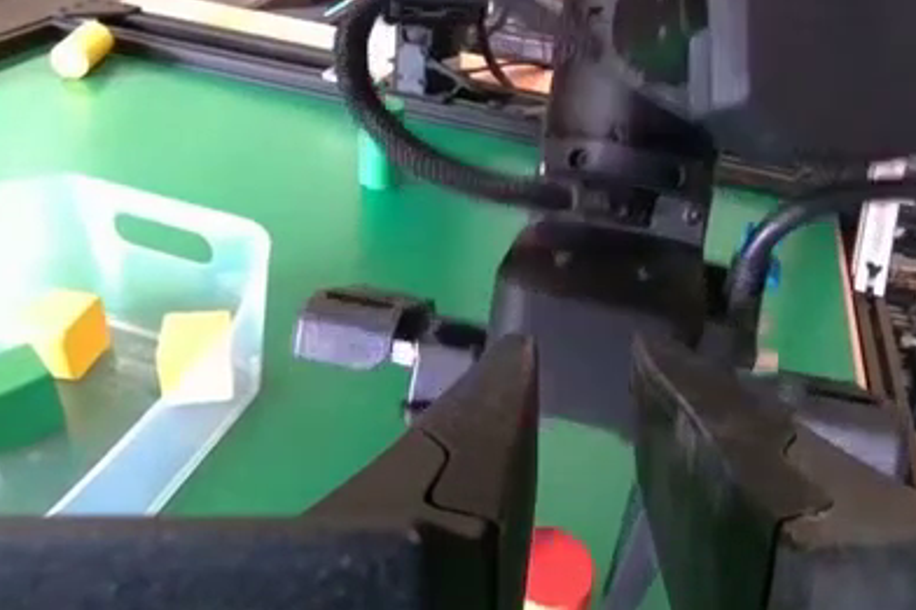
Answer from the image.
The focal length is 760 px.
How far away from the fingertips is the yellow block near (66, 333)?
Approximately 32.0 centimeters.
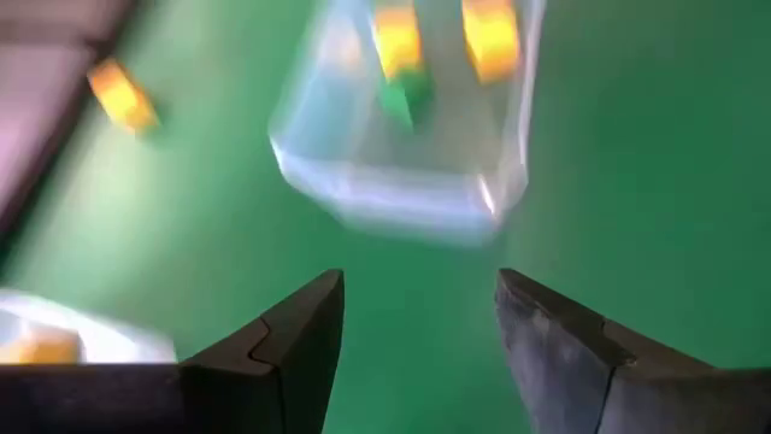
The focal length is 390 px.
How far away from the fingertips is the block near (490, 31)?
Approximately 23.8 centimeters.
